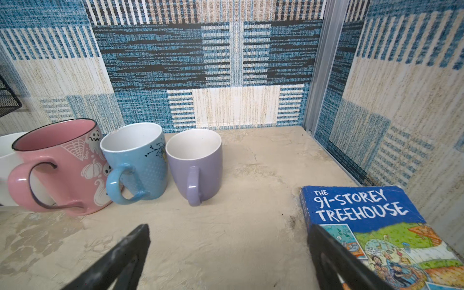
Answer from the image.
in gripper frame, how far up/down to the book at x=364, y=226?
It's 0.087 metres down in the gripper's frame.
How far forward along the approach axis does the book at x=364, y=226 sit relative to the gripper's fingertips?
Still 0.072 metres.
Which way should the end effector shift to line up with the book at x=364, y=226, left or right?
Hmm, right.
